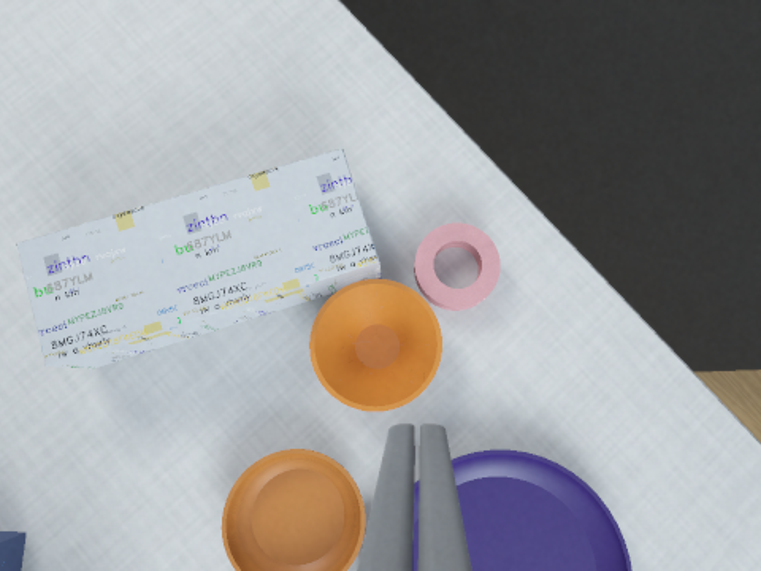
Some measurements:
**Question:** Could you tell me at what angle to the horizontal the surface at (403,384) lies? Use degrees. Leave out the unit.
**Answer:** 47

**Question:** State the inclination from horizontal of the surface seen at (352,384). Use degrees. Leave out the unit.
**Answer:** 47

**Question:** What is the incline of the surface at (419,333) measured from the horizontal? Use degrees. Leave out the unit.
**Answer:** 47

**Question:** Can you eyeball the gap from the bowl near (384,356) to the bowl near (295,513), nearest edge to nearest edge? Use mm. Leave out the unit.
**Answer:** 33

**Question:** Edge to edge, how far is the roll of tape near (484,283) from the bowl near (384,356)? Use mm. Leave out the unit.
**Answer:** 10

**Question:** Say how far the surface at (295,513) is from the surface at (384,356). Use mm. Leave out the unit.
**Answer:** 112

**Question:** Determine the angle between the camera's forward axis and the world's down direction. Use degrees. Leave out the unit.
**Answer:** 9

